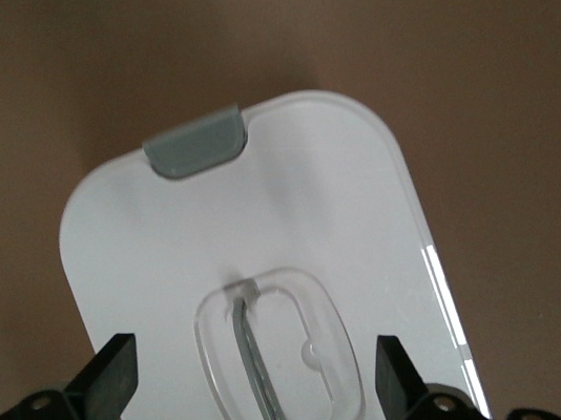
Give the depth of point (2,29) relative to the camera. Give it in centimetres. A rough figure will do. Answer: 40 cm.
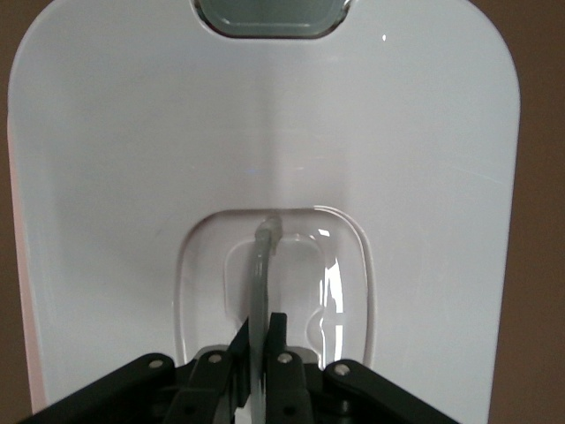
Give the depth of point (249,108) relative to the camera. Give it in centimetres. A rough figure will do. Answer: 18 cm.
